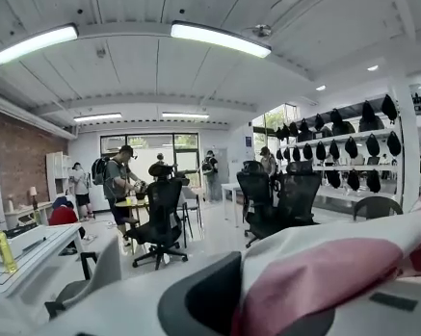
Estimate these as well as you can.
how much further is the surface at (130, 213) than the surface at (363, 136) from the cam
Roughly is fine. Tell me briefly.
By about 0.7 meters.
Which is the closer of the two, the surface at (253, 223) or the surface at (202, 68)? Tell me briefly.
The surface at (253, 223) is nearer the lens.
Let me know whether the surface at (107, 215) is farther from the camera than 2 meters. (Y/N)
Y
